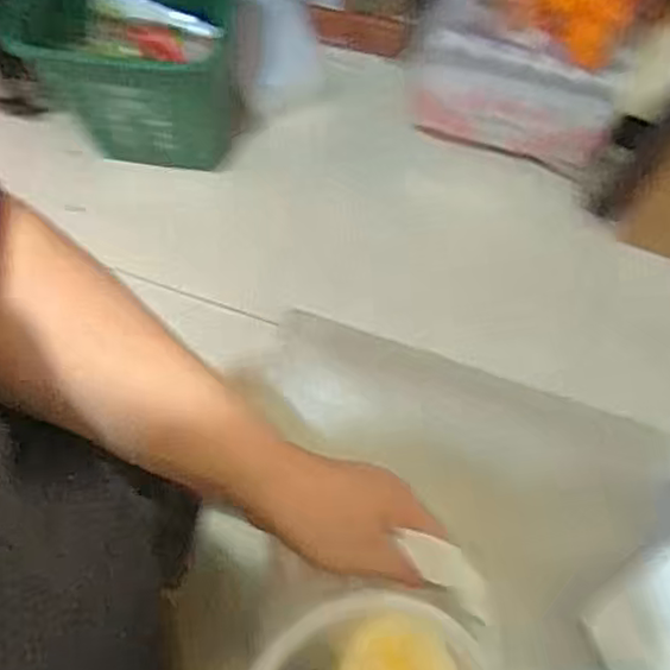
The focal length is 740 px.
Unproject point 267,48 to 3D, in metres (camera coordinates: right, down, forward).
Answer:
(-0.133, -0.568, 1.465)

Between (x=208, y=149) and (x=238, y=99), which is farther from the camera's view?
(x=208, y=149)

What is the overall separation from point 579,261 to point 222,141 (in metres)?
0.712

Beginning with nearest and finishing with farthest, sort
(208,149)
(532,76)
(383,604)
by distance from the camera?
1. (383,604)
2. (532,76)
3. (208,149)

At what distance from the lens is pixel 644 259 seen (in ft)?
4.536

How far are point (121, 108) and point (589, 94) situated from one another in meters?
0.765

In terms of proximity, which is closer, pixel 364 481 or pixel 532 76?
pixel 364 481

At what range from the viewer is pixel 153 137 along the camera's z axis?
4.439 ft

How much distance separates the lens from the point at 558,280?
1.467 meters

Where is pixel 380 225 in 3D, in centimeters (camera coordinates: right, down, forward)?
(9.3, -22.5, 152.3)

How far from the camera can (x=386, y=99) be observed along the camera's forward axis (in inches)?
54.56

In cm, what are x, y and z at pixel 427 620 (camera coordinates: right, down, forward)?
(5.0, 15.4, 40.3)

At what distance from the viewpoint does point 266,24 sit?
147.0cm

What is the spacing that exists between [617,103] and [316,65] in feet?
1.899

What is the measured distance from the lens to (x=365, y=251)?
1.556m

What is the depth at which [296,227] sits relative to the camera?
5.099 ft

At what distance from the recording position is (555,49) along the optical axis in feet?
3.833

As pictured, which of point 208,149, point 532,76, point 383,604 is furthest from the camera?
point 208,149

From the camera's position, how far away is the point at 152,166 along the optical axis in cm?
147.2

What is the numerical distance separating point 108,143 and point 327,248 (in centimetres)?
48.2

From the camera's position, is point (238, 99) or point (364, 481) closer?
point (364, 481)

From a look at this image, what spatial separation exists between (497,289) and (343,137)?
0.432 meters

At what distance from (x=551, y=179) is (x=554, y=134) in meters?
0.125
